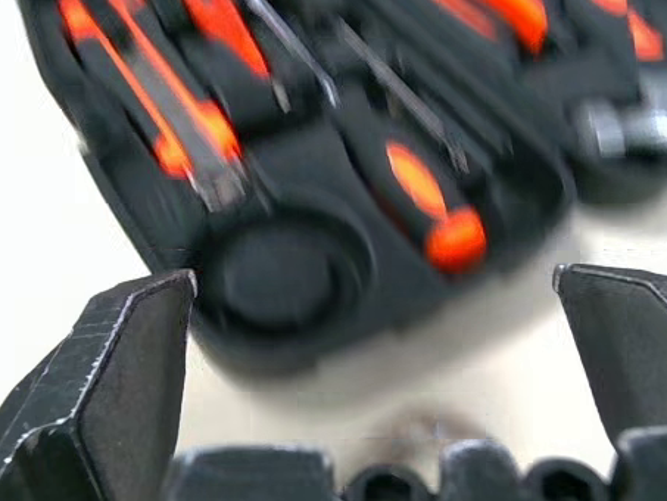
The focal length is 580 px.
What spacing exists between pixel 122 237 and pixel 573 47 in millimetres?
200

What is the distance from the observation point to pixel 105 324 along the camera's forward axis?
0.070m

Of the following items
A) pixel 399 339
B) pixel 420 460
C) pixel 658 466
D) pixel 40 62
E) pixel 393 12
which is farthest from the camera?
pixel 393 12

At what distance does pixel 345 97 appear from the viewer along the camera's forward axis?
0.738 ft

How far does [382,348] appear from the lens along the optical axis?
0.579 ft

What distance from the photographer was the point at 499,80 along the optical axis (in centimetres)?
23.1

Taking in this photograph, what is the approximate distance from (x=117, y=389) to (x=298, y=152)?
0.149m

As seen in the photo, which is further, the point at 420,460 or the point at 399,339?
the point at 399,339

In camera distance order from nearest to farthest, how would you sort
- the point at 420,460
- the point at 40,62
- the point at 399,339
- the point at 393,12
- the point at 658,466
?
the point at 658,466
the point at 420,460
the point at 399,339
the point at 40,62
the point at 393,12

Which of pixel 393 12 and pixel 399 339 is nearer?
pixel 399 339

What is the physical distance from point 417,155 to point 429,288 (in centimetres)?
5.7

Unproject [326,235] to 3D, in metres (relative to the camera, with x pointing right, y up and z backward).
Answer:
(-0.002, 0.005, -0.185)

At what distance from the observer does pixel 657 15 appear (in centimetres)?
26.4

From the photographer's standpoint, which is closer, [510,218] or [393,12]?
[510,218]

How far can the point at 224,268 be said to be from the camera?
17.5 centimetres

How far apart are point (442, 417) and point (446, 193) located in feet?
0.241

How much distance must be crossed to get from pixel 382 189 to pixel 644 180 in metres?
0.092

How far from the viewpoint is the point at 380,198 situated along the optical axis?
0.195 m

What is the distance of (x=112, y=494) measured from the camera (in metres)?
0.061

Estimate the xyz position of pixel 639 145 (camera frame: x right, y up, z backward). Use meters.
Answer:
(0.115, 0.040, -0.216)

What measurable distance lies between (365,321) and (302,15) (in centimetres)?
15.7

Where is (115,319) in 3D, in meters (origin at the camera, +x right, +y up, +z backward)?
(-0.027, -0.008, -0.071)

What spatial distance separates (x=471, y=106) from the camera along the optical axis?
0.226 meters
